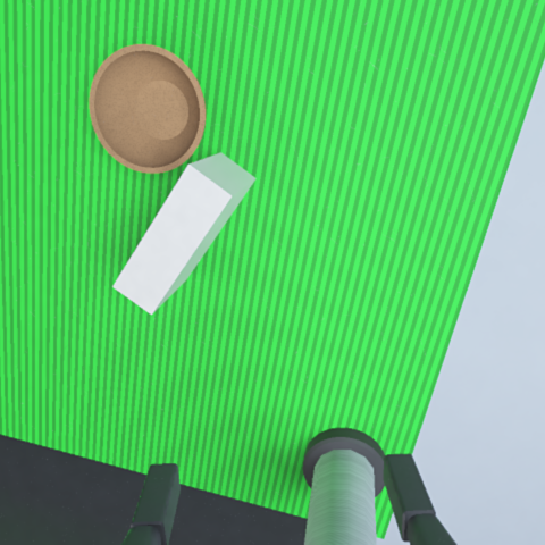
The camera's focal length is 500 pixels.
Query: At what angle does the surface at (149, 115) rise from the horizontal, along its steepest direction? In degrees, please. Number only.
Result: 0
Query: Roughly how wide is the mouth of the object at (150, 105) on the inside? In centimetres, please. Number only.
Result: 9.5
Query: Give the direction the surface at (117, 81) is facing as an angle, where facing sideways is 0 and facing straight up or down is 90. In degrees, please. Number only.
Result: 33
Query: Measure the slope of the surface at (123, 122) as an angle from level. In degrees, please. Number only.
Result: 51
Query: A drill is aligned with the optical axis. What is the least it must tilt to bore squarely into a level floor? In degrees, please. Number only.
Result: 22
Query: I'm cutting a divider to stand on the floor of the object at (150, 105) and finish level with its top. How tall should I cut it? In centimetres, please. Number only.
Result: 3.4
